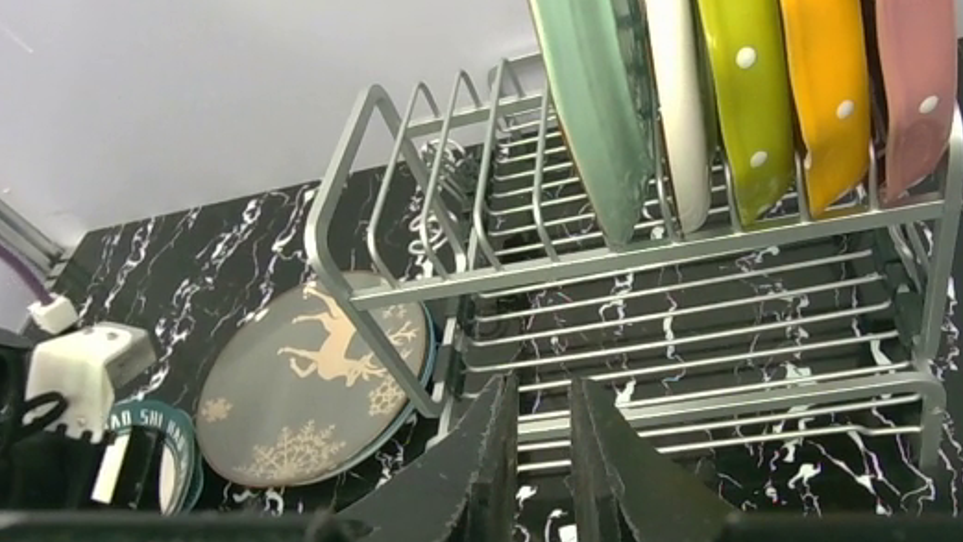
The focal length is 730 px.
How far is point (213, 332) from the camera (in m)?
0.730
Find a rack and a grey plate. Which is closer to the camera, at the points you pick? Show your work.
Rack: pixel (784, 328), depth ≈ 52.9 cm
Grey plate: pixel (298, 398), depth ≈ 61.0 cm
Compare the depths: 52.9 < 61.0
Closer to the camera: rack
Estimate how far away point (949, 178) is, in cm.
29.0
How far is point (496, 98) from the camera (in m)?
0.685
